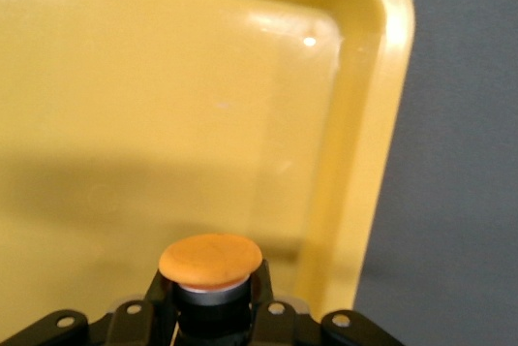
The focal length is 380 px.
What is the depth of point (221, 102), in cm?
19.4
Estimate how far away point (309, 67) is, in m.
0.19
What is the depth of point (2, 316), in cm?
21.0
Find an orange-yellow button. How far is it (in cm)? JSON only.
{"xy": [203, 261], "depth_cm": 14.0}
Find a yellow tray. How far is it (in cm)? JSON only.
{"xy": [138, 84], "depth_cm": 19.2}
